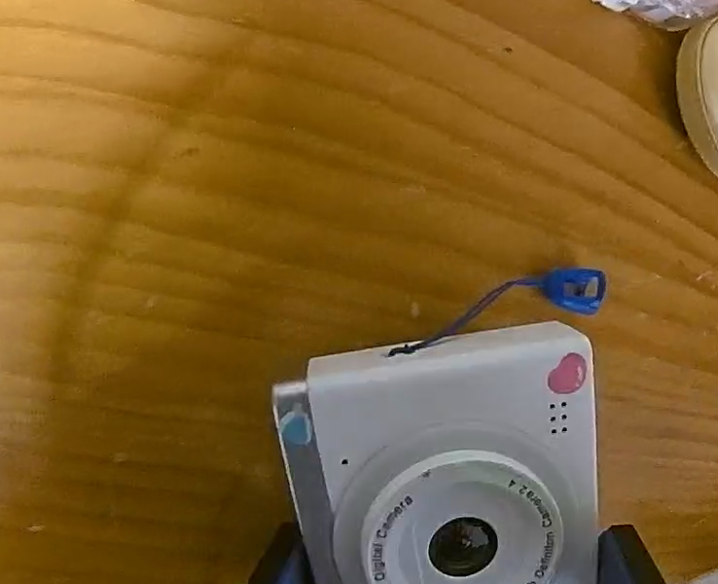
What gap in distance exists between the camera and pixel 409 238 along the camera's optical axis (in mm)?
118

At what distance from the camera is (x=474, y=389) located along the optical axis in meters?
0.10

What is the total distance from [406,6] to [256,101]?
38mm

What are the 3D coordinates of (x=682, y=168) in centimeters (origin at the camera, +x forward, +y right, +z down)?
(14.2, 8.5, -3.6)

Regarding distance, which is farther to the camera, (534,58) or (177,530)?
(534,58)

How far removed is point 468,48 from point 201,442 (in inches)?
3.81

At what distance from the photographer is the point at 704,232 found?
145 mm

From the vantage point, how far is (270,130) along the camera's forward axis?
109 millimetres

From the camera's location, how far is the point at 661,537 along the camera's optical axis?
0.14m

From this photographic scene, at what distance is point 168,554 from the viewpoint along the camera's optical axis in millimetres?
103

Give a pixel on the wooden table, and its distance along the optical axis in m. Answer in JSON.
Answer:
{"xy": [62, 172], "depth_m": 0.098}

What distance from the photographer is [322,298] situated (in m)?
0.11

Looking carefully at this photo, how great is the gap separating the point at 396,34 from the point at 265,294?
0.06 metres

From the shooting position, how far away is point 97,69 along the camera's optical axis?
9.9cm

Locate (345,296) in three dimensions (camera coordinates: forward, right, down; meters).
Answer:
(0.114, -0.003, 0.001)

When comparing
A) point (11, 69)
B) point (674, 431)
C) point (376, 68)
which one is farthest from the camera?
point (674, 431)

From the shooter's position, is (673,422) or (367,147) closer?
(367,147)
